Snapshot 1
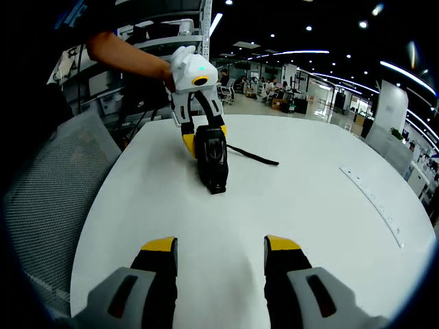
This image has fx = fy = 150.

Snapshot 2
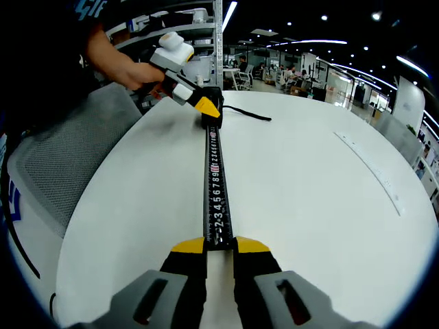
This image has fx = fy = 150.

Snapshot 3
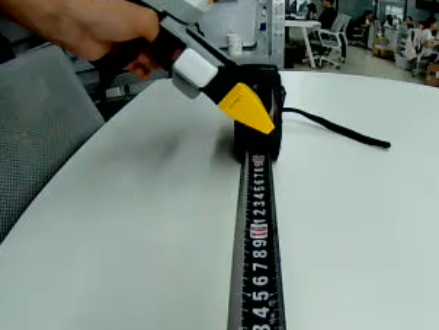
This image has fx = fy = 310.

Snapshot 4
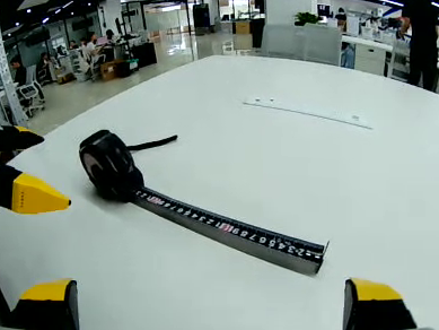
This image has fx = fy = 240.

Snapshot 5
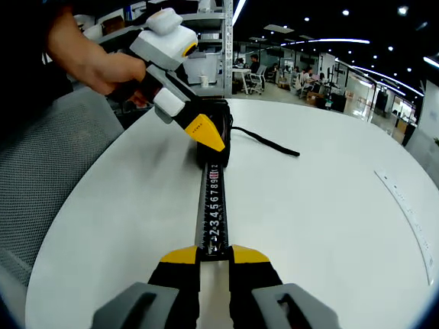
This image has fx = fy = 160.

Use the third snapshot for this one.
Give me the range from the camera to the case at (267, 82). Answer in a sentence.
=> From where the picture was taken, the case at (267, 82) is about 27.1 centimeters away.
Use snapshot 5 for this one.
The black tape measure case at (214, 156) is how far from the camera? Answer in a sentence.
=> The black tape measure case at (214, 156) sits 21.0 centimeters from the camera.
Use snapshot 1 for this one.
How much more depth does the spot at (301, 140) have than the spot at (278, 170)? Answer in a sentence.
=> From the camera, the spot at (301, 140) is more distant than the spot at (278, 170) by 14.4 centimeters.
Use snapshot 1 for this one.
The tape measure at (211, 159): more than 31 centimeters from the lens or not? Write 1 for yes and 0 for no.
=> 0
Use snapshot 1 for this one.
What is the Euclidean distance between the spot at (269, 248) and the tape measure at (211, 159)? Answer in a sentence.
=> The 3D distance between the spot at (269, 248) and the tape measure at (211, 159) comes to 15.5 centimeters.
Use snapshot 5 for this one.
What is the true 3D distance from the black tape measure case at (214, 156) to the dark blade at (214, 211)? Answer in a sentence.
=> In the real scene, the black tape measure case at (214, 156) and the dark blade at (214, 211) are separated by 8.2 centimeters, point to point.
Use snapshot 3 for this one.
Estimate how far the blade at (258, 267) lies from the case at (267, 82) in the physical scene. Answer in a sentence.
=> Measured in 3D, the distance from the case at (267, 82) to the blade at (258, 267) is 17.4 centimeters.
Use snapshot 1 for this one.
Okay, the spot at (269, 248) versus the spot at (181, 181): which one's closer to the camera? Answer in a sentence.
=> Comparing the spot at (269, 248) and the spot at (181, 181), the smaller distance from the camera belongs to the spot at (269, 248).
